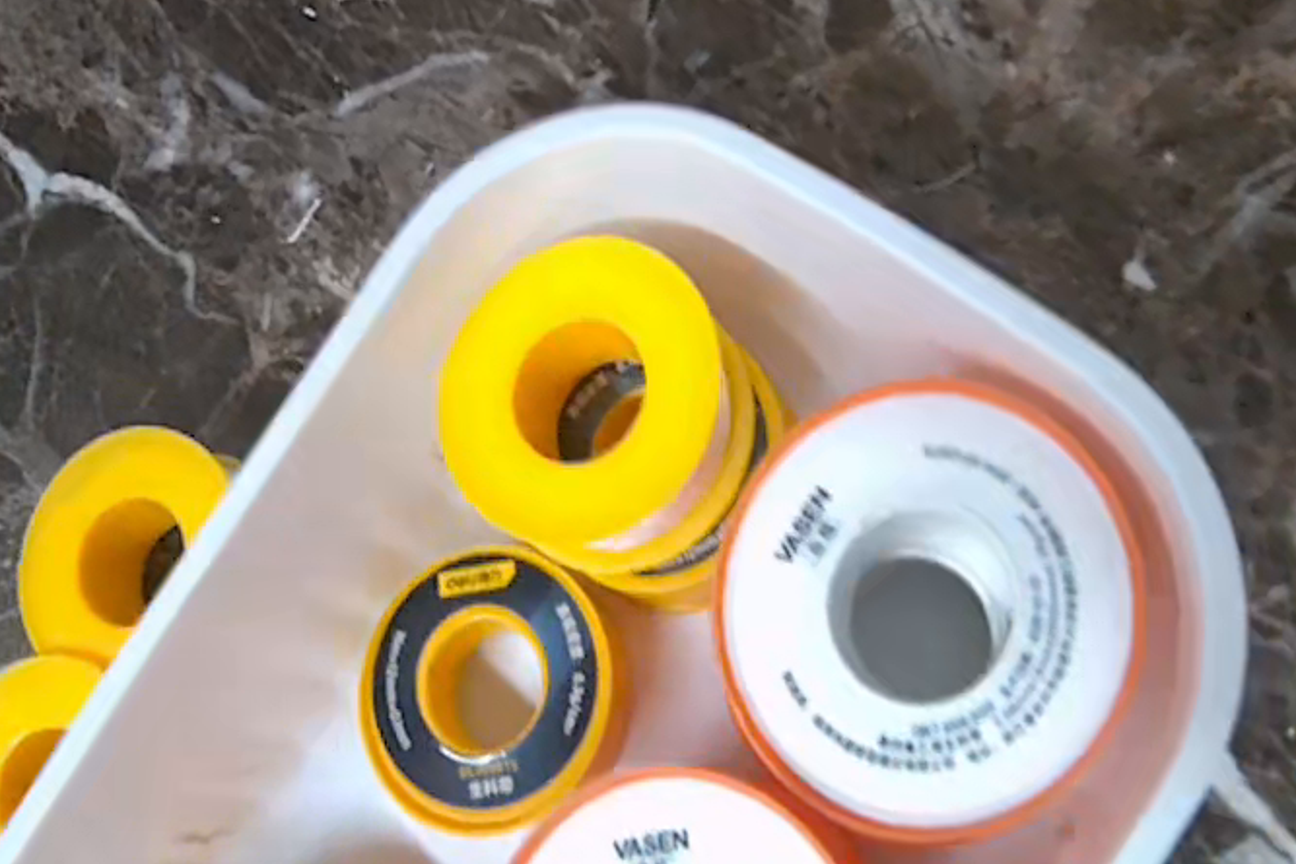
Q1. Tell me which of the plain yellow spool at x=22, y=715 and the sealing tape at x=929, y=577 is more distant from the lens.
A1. The plain yellow spool

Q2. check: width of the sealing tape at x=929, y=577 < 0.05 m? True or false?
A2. False

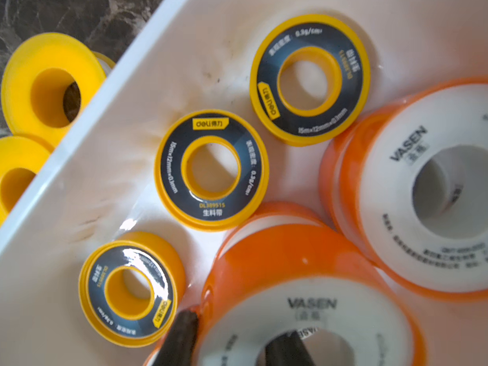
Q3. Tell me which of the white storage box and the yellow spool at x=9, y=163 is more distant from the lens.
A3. The yellow spool

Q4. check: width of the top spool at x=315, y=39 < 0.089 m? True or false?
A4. True

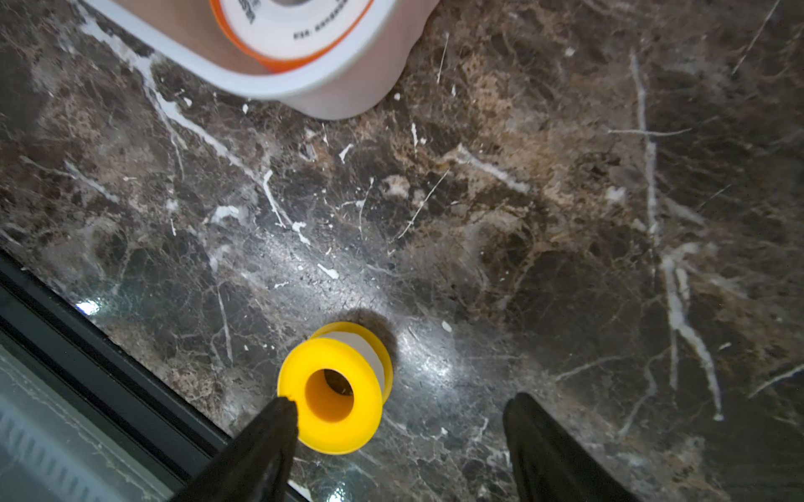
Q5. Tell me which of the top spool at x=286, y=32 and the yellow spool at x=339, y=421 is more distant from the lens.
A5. The yellow spool

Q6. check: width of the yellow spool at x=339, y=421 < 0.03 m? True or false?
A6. False

